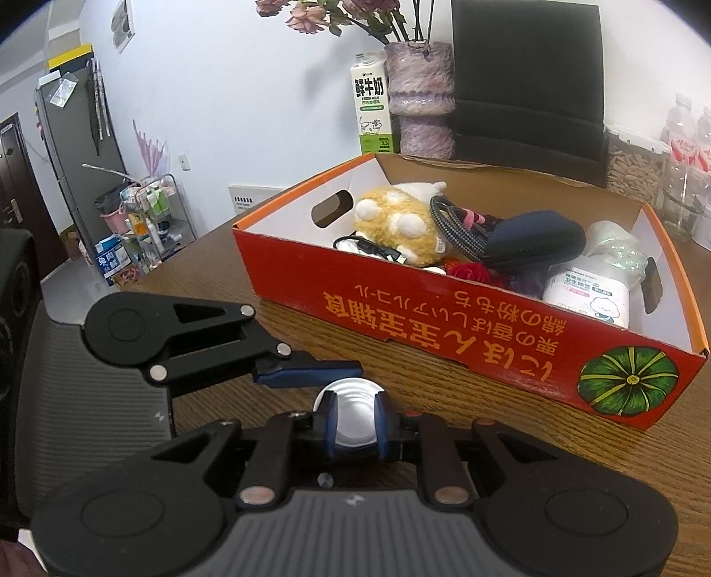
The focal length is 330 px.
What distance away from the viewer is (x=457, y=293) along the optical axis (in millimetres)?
162

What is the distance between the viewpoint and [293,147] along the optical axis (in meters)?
0.89

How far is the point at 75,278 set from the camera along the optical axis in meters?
2.34

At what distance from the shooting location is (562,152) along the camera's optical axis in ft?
1.28

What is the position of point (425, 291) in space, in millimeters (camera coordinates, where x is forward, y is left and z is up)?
(173, -37, 16)

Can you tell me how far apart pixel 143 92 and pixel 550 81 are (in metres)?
1.92

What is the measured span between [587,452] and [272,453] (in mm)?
171

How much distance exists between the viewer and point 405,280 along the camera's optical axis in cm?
17.5

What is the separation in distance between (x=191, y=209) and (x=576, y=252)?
5.955 ft

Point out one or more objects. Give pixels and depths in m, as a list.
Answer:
- wipes pack [591, 293]: 0.172 m
- yellow plush toy [400, 227]: 0.265 m
- dark pouch [533, 240]: 0.175 m
- milk carton [371, 107]: 0.566 m
- red cardboard box [445, 320]: 0.180 m

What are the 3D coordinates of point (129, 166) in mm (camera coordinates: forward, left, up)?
(1878, 1726, 1182)

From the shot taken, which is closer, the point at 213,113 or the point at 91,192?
the point at 213,113

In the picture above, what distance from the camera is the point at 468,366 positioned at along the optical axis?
195 millimetres

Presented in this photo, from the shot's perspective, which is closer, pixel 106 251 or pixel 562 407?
pixel 562 407

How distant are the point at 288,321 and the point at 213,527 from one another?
22.4 cm

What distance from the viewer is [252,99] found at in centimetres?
85.2

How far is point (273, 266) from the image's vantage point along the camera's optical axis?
0.24 meters

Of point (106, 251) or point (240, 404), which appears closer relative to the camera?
point (240, 404)
